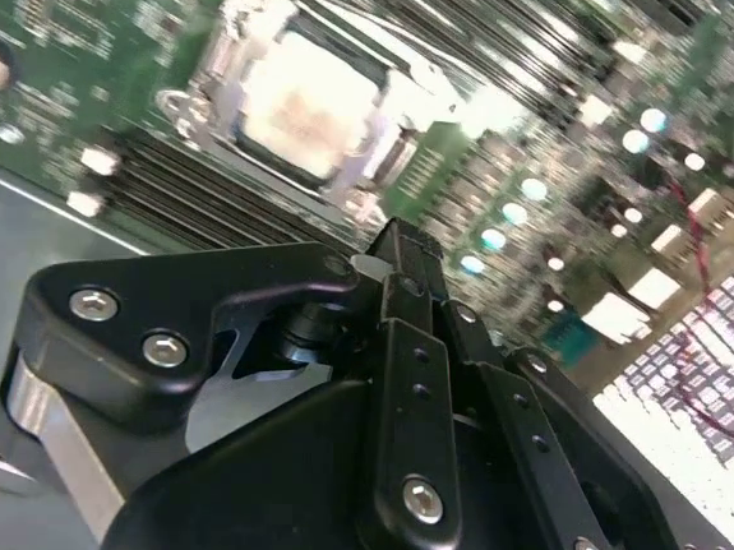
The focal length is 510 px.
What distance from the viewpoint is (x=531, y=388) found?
0.101m

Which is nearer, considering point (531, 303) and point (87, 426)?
point (87, 426)

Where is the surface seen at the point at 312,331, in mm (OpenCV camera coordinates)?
(-12, 12, 110)

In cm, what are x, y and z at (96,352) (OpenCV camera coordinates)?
(-3.5, 1.0, 6.6)

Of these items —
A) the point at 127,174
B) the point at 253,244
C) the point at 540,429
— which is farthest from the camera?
the point at 253,244

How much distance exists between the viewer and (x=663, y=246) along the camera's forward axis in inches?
8.18

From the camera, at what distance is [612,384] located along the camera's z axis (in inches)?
8.45

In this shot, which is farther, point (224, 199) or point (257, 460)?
point (224, 199)

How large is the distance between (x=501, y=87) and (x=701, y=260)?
0.324ft

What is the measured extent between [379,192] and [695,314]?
134 mm

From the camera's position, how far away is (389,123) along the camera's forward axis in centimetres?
19.6

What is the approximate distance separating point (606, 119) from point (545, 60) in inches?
1.39

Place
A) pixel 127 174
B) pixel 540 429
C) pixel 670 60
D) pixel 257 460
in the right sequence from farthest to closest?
pixel 127 174
pixel 670 60
pixel 540 429
pixel 257 460

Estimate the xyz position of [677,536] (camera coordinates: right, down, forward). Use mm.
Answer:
(51, 43, 82)

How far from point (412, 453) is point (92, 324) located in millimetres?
47

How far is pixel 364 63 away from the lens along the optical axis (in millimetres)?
187

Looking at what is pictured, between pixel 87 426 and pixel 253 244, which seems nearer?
pixel 87 426

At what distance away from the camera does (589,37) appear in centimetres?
18.1

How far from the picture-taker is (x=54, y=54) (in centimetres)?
19.3

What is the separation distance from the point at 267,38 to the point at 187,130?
5.0cm

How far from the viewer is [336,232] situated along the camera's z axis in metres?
0.226

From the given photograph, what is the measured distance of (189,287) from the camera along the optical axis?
85 millimetres

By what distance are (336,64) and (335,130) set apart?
0.024 meters
